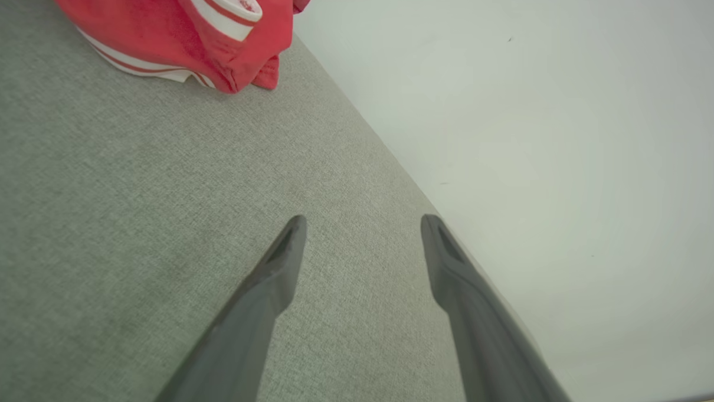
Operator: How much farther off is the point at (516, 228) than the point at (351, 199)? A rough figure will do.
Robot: 406 mm.
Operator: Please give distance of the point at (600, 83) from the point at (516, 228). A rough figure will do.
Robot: 335 mm.
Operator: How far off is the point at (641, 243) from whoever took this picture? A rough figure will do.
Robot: 636 mm.
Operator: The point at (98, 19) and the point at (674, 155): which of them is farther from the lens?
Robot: The point at (674, 155).
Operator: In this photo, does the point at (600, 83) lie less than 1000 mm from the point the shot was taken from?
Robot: Yes.
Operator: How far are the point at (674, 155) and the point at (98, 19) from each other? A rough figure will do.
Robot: 842 mm.
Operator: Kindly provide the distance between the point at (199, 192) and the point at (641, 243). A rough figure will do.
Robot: 903 mm.
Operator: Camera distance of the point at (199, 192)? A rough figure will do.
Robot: 168 mm.
